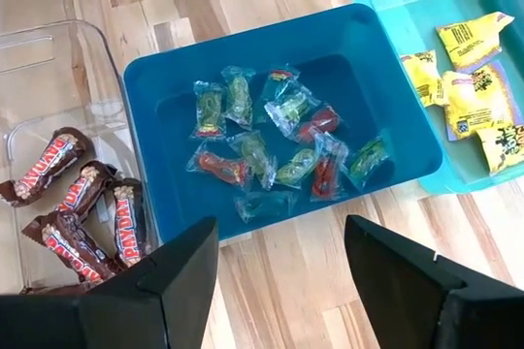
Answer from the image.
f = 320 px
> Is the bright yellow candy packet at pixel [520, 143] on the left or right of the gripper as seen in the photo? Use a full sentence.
The lateral correction needed for the bright yellow candy packet at pixel [520, 143] is to the right.
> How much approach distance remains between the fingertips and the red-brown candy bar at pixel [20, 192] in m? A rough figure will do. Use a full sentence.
The approach-axis offset between the TCP and the red-brown candy bar at pixel [20, 192] is 0.18 meters.
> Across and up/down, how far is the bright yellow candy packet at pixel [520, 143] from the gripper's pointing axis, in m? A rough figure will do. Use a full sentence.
To center the bright yellow candy packet at pixel [520, 143] on the tool axis, the gripper moves 0.27 meters to the right and 0.03 meters down.
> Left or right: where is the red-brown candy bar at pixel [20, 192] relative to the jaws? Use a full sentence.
From the hand's current position, the red-brown candy bar at pixel [20, 192] is to the left.
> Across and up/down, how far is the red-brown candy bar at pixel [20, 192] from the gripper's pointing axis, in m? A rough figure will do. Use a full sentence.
The sideways and vertical offset from the gripper's axis to the red-brown candy bar at pixel [20, 192] is 0.24 meters to the left and 0.07 meters down.
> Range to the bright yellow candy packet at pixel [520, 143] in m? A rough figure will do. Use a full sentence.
Measured from the camera, the bright yellow candy packet at pixel [520, 143] is 0.33 meters away.
